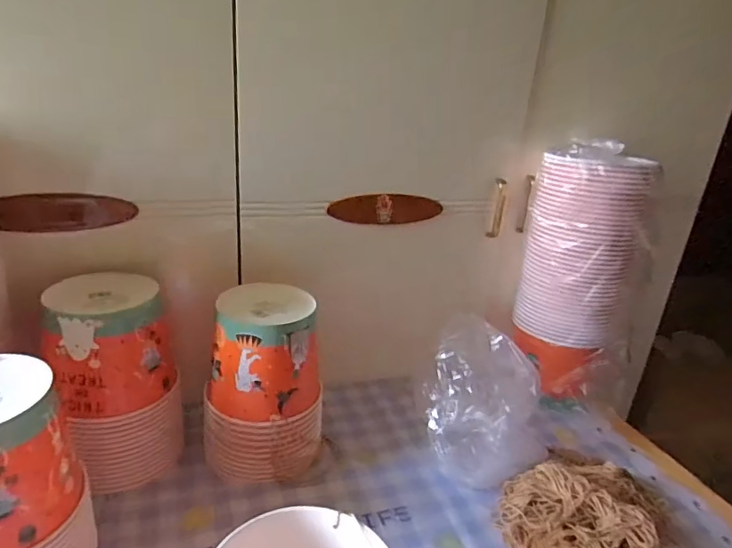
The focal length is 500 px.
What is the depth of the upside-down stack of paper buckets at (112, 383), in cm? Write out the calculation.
Endpoints: (89, 273), (140, 486)
Real size ≈ 28.3 cm
Apparent size = √((140 - 89)² + (486 - 273)²) = 219 px
Distance from the camera = focal length × real size / apparent size = 500 × 28.3 / 219 = 64.6 cm
